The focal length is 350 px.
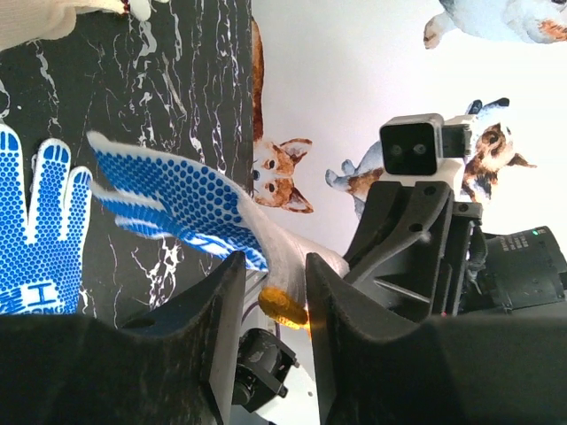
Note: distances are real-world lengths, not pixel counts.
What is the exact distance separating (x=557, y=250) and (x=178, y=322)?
277 millimetres

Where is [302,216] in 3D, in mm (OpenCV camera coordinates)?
(52, 2, 701)

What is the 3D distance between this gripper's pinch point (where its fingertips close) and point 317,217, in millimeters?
547

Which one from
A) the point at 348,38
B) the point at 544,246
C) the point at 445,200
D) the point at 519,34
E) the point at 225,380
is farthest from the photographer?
the point at 348,38

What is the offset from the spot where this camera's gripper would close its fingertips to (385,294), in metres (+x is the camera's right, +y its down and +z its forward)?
(0.061, 0.025, 0.043)

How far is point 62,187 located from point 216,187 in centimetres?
21.1

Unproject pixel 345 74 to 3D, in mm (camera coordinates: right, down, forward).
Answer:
(122, -251, 617)

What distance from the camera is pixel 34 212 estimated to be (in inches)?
10.63

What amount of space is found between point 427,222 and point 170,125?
12.73 inches

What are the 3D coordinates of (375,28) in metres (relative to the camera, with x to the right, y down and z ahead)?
(0.167, -0.317, 0.584)

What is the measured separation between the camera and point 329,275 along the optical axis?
111 mm

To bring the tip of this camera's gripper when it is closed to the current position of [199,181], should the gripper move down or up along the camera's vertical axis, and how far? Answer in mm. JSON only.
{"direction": "up", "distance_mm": 34}

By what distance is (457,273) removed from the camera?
219 mm

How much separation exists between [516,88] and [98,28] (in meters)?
0.575

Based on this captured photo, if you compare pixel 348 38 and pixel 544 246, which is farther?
pixel 348 38

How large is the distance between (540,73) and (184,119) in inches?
20.77

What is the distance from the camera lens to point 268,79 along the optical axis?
2.199 feet

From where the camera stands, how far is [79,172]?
30.5cm

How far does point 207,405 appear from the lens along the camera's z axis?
7.5cm

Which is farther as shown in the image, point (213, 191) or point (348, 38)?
point (348, 38)

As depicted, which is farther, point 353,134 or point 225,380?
point 353,134

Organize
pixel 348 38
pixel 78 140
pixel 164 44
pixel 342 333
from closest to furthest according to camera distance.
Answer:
pixel 342 333
pixel 78 140
pixel 164 44
pixel 348 38

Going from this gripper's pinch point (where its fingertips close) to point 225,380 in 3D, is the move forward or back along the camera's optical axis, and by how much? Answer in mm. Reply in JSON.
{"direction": "back", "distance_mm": 62}

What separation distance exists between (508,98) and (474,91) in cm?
5.0

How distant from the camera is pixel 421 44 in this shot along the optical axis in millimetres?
563

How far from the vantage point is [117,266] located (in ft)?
1.183

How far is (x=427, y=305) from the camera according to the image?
0.205m
